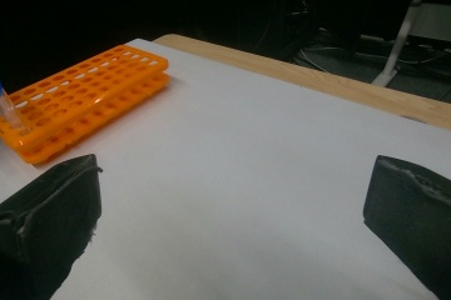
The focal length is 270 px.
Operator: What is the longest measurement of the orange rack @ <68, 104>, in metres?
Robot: roughly 0.239 metres
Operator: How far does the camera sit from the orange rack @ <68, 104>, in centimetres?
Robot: roughly 35.0 centimetres
